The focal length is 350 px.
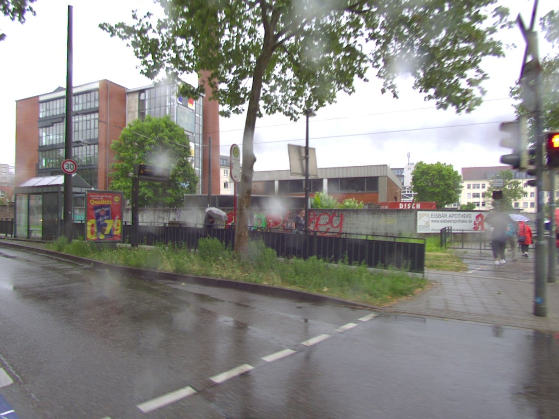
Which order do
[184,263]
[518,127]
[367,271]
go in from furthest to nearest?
[367,271] → [184,263] → [518,127]

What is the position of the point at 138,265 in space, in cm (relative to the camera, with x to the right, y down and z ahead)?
(-386, 150, 931)

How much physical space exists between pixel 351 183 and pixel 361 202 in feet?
15.6

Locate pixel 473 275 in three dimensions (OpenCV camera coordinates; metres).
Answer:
(5.15, 1.70, 9.68)

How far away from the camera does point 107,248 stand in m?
12.0

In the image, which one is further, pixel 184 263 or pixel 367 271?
pixel 367 271

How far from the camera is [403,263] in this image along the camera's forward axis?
29.8 feet

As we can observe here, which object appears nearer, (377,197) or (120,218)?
(120,218)

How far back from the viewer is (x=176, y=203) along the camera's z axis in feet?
131

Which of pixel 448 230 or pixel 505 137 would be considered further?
pixel 448 230

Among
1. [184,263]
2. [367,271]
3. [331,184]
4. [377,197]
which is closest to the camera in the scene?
[184,263]

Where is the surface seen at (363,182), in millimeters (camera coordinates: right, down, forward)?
(6992, -2225, 29939)

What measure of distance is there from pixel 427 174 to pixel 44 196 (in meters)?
48.3

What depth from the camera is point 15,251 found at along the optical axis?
1407 cm

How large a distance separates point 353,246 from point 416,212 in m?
12.6

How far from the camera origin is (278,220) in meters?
21.5

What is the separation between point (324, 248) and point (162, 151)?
33.2 m

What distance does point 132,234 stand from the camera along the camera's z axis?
13.0 metres

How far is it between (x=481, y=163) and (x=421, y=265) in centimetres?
1013

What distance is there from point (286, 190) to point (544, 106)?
2696cm

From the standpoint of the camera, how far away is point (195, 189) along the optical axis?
40170 mm

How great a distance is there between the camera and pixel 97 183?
42.4m

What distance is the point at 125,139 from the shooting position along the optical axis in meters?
36.6
